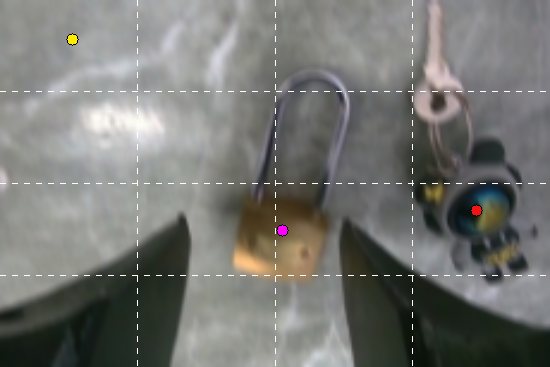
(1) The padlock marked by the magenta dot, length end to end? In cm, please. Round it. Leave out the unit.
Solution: 7
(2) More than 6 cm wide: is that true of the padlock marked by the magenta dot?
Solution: no
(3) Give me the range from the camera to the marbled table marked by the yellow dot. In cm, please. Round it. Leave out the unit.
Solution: 14
